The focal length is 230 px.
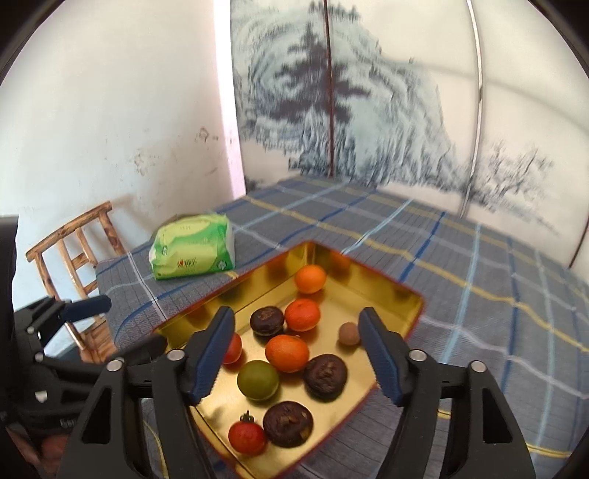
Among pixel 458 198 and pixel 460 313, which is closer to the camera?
pixel 460 313

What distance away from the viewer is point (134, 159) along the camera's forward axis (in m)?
0.707

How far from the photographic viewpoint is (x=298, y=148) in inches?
33.02

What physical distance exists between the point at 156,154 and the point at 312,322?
956 mm

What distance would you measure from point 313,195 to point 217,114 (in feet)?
2.469

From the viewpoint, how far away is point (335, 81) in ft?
1.984

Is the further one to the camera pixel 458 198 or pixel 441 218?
pixel 458 198

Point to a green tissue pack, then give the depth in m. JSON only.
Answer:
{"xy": [193, 252], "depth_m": 0.306}

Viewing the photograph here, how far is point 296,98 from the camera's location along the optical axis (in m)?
0.716

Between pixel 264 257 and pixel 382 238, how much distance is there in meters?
0.217

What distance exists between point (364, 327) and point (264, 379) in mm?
115

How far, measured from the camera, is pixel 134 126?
64.6 centimetres

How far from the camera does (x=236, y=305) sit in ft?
0.859

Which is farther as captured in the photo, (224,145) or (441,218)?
(224,145)

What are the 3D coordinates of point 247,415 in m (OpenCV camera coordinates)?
(-0.038, 0.133, 0.145)

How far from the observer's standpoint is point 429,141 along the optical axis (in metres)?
0.550

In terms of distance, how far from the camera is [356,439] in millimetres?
141

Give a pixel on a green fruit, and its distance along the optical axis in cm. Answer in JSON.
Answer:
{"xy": [258, 380], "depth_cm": 16.8}

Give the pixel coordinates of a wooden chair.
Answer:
[77, 243]

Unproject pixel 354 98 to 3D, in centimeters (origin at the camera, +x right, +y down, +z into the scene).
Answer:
(19.5, -49.9, 60.8)
